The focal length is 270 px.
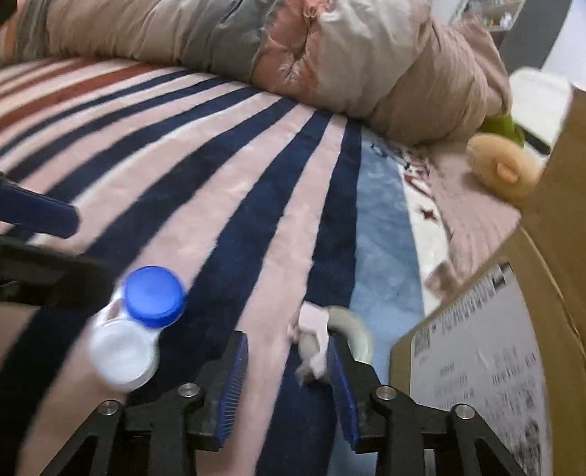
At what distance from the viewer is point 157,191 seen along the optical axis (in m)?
0.177

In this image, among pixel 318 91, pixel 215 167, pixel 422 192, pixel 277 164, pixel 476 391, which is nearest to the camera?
pixel 476 391

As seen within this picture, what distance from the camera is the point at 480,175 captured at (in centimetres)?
32.2

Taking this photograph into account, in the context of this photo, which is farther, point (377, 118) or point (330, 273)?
point (377, 118)

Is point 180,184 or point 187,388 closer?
point 187,388

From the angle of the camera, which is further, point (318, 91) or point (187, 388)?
point (318, 91)

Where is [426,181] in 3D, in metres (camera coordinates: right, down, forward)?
(0.221, -0.099, 0.411)

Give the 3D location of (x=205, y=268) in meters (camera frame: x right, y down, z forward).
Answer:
(-0.050, 0.016, 0.148)

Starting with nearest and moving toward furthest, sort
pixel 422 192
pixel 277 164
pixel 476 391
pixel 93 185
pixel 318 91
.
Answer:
pixel 476 391 → pixel 93 185 → pixel 277 164 → pixel 422 192 → pixel 318 91

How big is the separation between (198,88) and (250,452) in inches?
18.48

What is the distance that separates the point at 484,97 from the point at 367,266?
47.2 centimetres

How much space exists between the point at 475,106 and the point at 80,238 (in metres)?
0.600

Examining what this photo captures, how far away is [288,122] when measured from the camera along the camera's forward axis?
377 millimetres

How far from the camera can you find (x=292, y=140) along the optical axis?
1.073ft

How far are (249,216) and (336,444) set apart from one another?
155 millimetres

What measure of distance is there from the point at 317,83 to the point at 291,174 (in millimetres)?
287

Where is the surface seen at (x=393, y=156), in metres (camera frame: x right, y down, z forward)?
(0.179, -0.150, 0.452)

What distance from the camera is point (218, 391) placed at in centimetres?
7.4

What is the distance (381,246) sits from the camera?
22.7 centimetres

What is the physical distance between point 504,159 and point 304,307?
352 millimetres

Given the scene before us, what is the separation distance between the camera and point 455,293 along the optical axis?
0.368 feet

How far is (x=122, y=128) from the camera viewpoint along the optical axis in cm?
22.3

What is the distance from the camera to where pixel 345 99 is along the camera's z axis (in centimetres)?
46.5
